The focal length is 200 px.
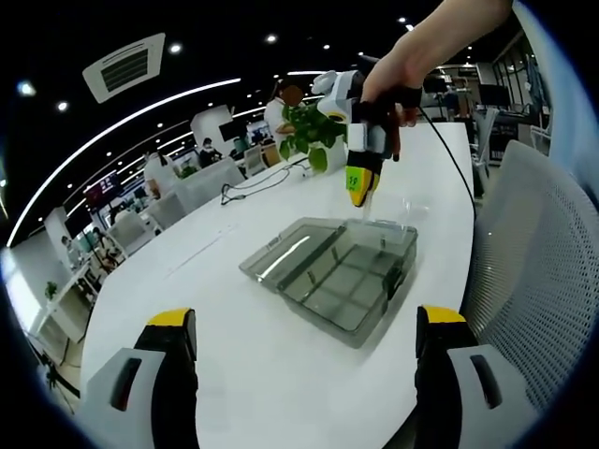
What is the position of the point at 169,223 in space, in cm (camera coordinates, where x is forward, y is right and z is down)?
(152.1, -124.3, -0.6)

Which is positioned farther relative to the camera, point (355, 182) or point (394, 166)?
point (394, 166)

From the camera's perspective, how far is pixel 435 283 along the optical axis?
196mm

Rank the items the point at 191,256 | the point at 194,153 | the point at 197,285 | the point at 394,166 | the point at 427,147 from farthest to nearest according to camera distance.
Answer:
the point at 194,153 → the point at 427,147 → the point at 394,166 → the point at 191,256 → the point at 197,285

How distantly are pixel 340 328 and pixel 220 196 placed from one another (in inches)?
42.75

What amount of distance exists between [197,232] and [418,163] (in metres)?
0.807

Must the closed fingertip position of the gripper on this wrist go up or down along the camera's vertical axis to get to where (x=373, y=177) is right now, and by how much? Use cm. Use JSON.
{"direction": "up", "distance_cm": 11.6}

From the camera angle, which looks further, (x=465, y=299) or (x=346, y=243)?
(x=346, y=243)

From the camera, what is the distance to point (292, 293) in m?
0.242

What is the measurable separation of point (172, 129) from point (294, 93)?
16.577ft

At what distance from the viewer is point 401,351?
0.147m

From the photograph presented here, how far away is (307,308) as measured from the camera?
0.604ft

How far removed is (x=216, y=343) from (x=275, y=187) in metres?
0.656

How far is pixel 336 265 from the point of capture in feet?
0.950

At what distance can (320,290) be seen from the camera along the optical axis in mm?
258

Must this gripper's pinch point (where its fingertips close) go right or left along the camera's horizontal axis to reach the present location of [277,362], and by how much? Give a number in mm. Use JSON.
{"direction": "left", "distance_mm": 34}

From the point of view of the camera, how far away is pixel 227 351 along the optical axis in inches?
8.04

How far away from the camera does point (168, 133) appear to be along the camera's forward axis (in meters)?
4.319

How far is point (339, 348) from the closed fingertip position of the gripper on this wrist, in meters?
0.100

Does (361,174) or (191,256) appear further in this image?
(191,256)

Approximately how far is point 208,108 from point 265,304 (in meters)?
6.038

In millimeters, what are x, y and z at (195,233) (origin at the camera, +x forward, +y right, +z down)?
(658, -408, 36)

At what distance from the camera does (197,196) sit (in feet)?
3.508

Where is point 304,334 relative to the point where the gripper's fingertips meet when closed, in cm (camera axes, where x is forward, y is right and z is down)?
(9.0, -0.3, 7.1)

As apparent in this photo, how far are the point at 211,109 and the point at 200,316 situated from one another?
5.967 m

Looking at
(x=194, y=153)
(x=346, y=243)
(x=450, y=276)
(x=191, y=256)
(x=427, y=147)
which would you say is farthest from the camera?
(x=194, y=153)

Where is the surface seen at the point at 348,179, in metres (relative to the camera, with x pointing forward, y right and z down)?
(0.229, 0.053, -0.054)
